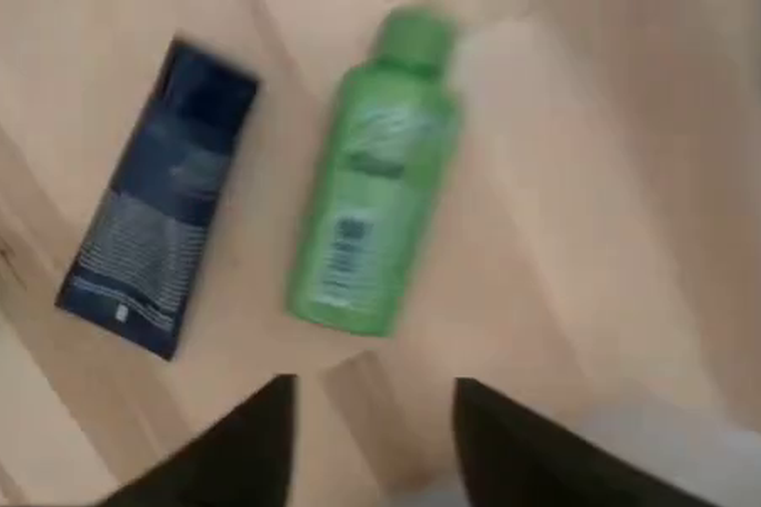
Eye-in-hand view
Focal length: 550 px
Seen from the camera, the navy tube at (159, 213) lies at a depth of 170 millimeters.
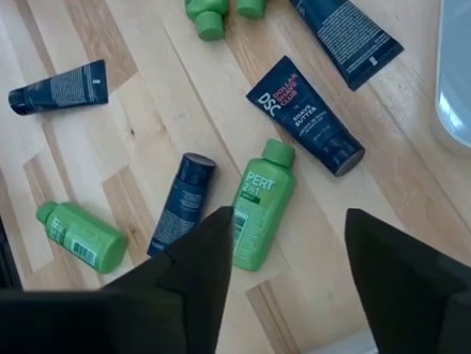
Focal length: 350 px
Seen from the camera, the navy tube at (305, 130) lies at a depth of 250 millimeters.
